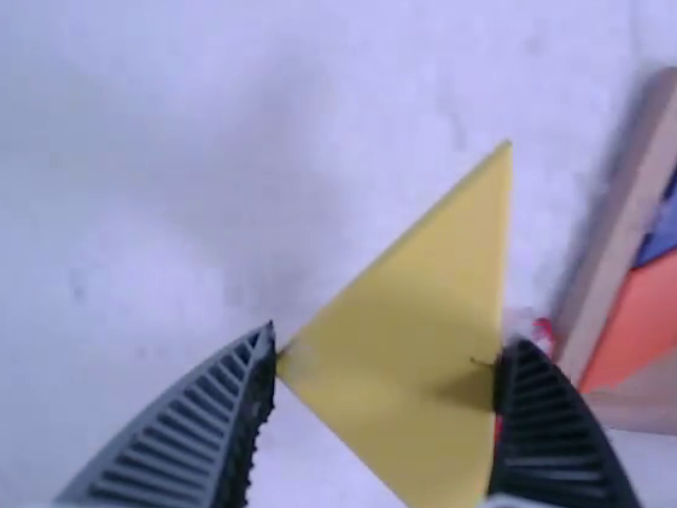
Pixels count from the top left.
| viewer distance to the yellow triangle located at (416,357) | 12.0 centimetres |
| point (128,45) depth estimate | 14.9 centimetres |
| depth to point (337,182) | 16.7 centimetres |
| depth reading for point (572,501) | 8.2 centimetres |
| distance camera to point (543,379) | 10.6 centimetres |
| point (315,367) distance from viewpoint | 12.3 centimetres |
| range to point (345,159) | 16.4 centimetres |
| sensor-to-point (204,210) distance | 17.0 centimetres |
